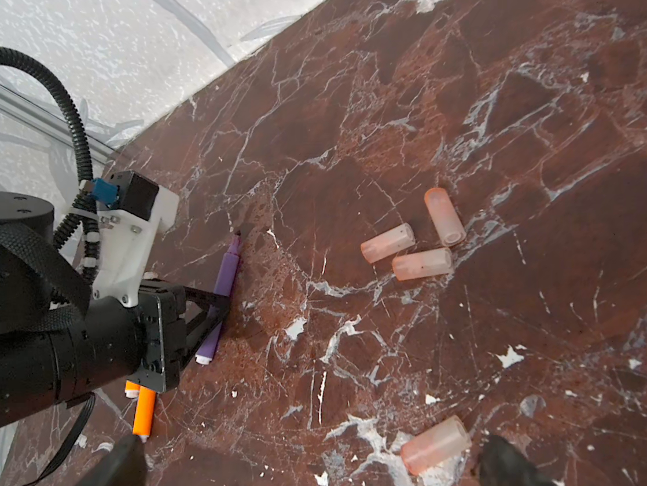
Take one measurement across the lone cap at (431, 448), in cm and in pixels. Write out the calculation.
Physical size ≈ 3.8 cm
Endpoints: (404, 463), (465, 430)
Apparent size = sqrt((465 - 404)^2 + (463 - 430)^2) = 69 px
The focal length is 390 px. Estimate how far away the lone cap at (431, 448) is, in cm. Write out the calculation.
Depth = focal length * physical size / apparent size = 390 * 3.8 / 69 = 21.5 cm
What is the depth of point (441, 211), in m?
0.256
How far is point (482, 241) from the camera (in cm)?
24.3
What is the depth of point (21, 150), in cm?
72.8
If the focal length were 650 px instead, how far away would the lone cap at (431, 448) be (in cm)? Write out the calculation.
Depth = focal length * physical size / apparent size = 650 * 3.8 / 69 = 35.8 cm
